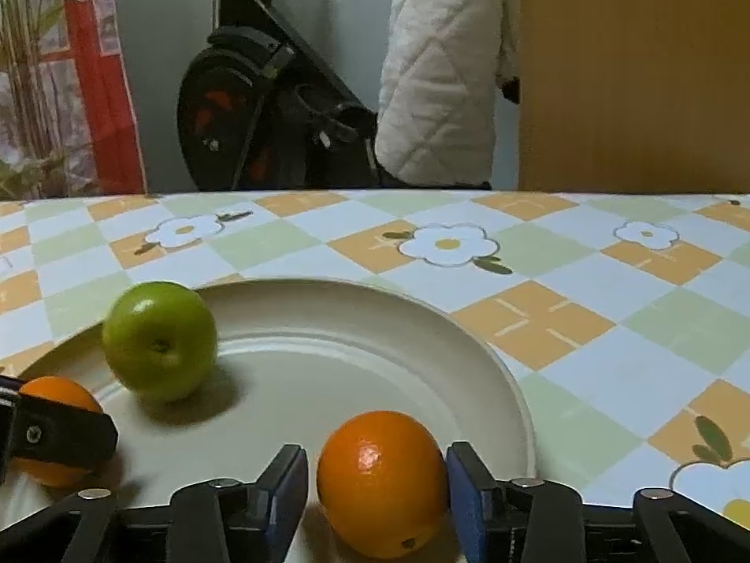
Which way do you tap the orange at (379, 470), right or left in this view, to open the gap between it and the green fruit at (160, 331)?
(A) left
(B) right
B
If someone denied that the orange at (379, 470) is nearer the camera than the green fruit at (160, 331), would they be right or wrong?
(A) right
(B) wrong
B
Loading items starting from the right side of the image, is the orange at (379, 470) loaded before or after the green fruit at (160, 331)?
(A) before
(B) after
A
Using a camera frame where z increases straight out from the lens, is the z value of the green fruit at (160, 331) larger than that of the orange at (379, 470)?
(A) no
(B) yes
B
